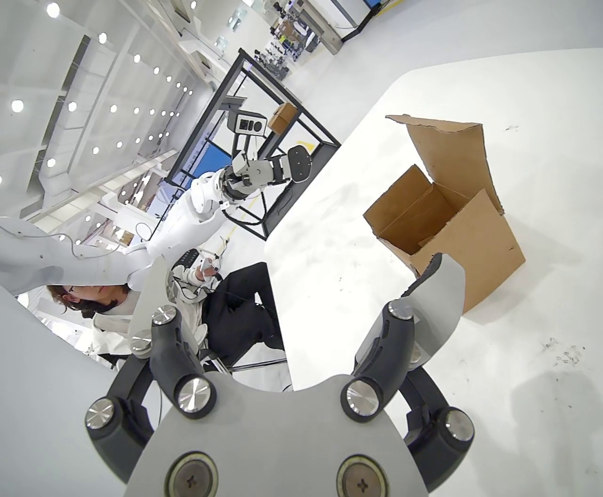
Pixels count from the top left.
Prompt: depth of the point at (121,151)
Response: The distance from the camera to the point at (121,151) is 4.73 metres.

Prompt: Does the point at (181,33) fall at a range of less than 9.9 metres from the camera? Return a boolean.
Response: True

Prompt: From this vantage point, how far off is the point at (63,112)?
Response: From where the picture was taken, the point at (63,112) is about 3.34 metres away.

